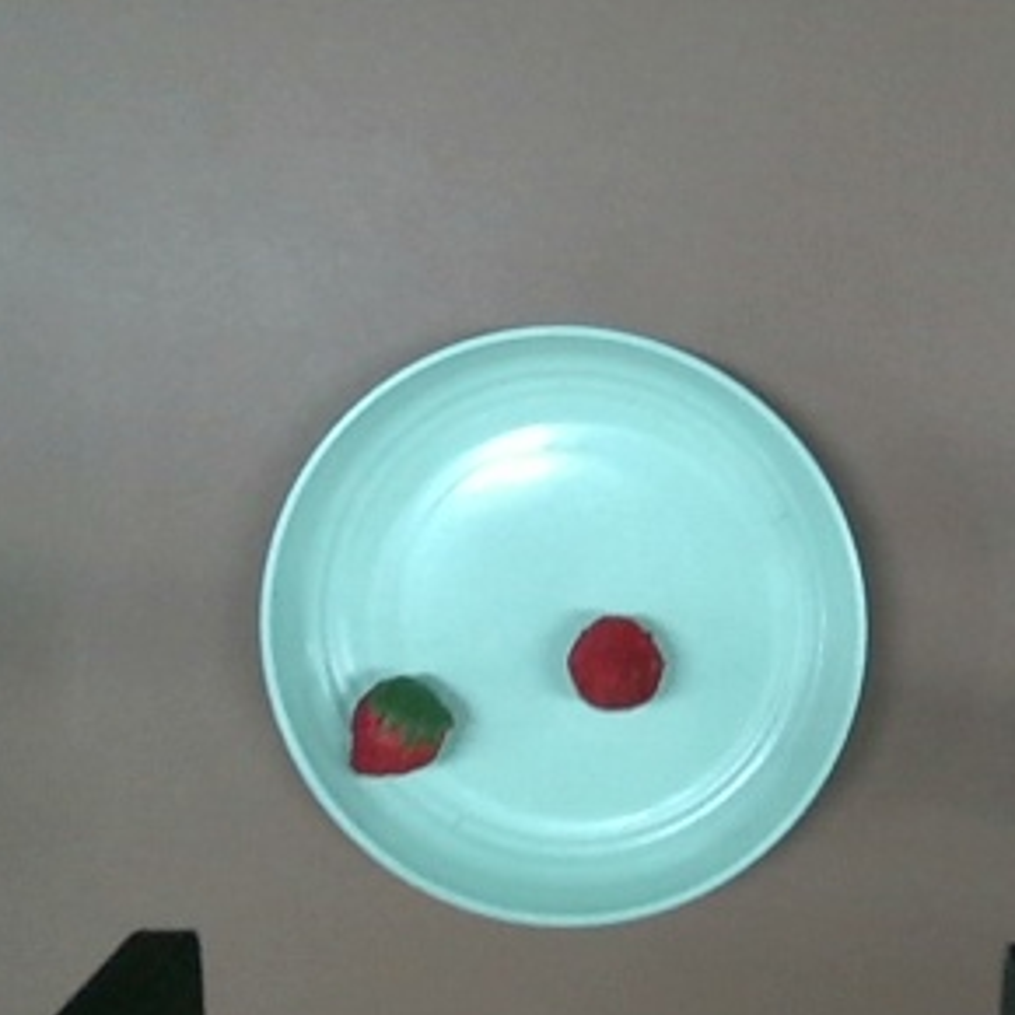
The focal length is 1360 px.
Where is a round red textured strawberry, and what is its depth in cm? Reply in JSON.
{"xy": [614, 659], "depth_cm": 44.5}
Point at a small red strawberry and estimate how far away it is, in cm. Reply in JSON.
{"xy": [404, 722], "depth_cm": 44.5}
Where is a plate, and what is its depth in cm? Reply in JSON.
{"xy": [544, 477], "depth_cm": 45.8}
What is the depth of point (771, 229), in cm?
45.4
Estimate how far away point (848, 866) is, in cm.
47.3
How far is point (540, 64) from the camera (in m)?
0.45
